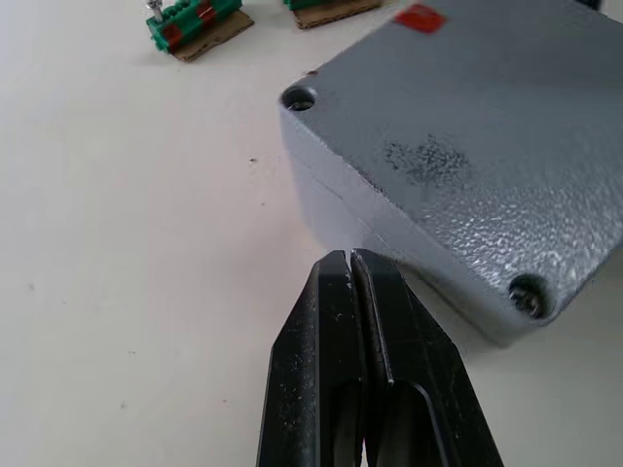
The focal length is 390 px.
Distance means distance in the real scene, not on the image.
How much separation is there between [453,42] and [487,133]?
0.096 ft

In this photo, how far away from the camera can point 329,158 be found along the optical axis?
3.46 inches

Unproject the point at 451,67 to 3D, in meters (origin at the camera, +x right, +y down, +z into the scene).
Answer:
(0.033, -0.040, 0.091)

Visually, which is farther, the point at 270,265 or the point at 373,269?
the point at 270,265

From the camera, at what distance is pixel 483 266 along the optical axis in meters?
0.07

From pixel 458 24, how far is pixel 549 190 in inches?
2.02

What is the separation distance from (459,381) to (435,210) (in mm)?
32

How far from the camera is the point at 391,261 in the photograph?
0.09 metres

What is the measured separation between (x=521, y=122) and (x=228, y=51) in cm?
14.2

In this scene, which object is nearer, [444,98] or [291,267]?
[444,98]

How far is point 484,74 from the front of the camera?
0.09 meters

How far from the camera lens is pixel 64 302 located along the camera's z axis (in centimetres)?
13.0

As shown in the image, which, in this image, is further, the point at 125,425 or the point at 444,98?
the point at 125,425

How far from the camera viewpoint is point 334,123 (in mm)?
88

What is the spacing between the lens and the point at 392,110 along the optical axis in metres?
0.09

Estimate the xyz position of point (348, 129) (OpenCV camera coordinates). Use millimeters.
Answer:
(8, -23, 87)

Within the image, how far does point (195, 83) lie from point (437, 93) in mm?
121

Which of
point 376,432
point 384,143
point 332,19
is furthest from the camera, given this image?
point 332,19

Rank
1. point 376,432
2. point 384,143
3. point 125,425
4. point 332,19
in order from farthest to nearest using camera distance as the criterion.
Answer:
point 332,19
point 125,425
point 384,143
point 376,432

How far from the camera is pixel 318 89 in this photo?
94 mm

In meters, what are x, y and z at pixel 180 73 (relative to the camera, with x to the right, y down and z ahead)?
(-0.060, -0.073, 0.174)

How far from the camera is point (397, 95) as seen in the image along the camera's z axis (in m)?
0.09

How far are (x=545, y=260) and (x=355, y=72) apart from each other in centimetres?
6.1
